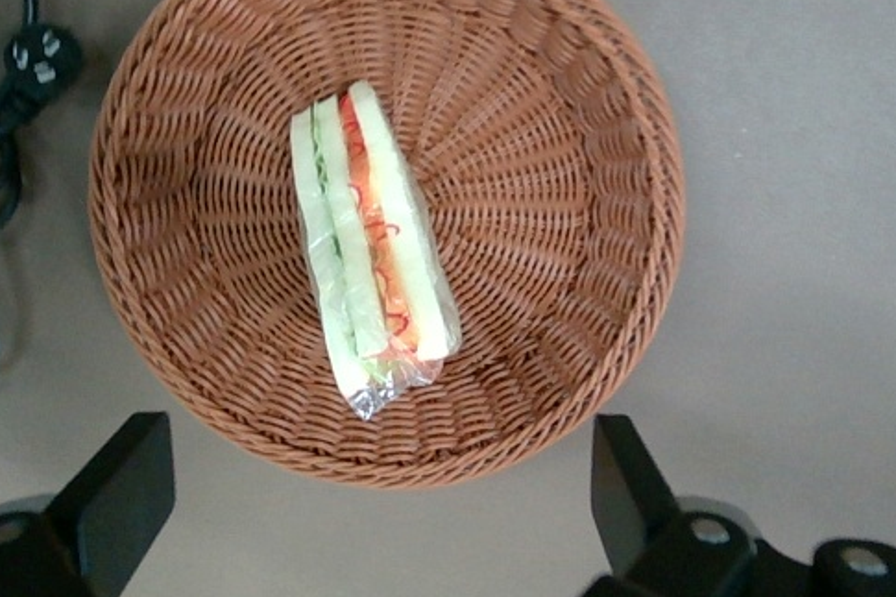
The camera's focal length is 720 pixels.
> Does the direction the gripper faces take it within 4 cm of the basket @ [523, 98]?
no
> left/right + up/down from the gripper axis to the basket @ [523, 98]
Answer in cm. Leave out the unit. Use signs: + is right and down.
[5.6, -6.7]
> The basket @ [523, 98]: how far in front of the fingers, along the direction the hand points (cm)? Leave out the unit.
22.4
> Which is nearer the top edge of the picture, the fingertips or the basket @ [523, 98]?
the basket @ [523, 98]
